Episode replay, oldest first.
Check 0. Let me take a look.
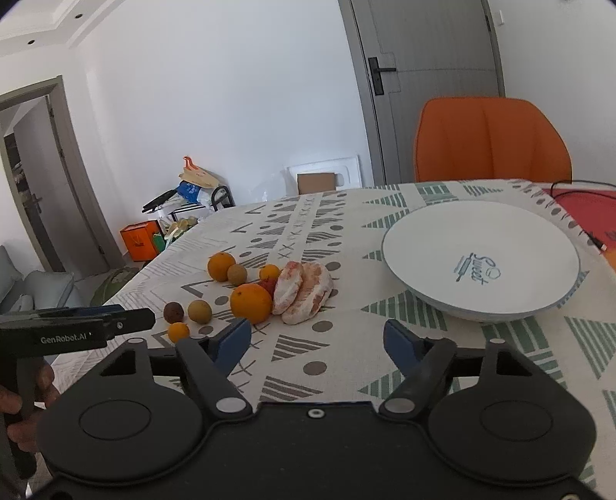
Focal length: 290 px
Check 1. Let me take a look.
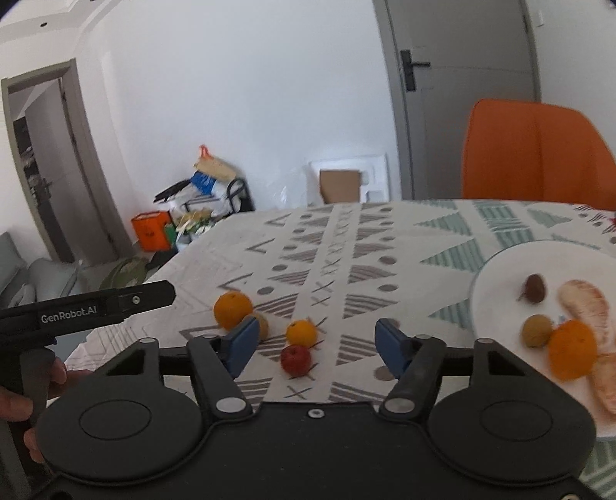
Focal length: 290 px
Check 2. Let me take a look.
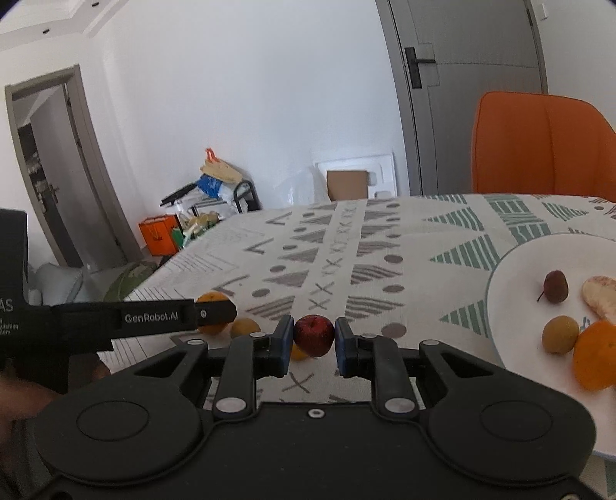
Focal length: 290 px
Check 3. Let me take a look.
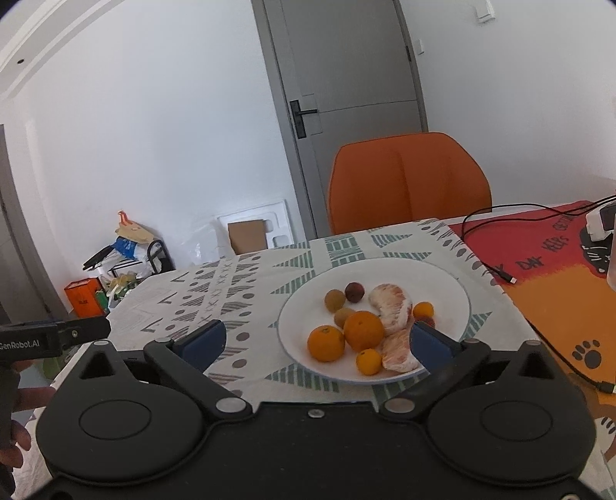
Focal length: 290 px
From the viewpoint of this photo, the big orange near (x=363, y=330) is 27 centimetres away.
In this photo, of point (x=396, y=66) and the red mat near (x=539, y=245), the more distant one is point (x=396, y=66).
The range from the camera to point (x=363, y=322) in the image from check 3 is 28 centimetres.
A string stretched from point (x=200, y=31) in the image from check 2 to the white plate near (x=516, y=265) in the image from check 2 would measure 209 centimetres.
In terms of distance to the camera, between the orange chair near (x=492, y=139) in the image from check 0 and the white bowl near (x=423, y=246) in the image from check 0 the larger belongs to the orange chair.
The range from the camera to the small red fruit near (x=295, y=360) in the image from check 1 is 20 centimetres.
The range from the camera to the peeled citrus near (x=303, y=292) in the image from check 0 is 28 centimetres.
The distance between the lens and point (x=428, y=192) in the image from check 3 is 78 centimetres.
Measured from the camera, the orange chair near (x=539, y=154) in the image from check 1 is 52 centimetres away.
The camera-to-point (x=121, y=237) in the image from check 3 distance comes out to 166 centimetres.
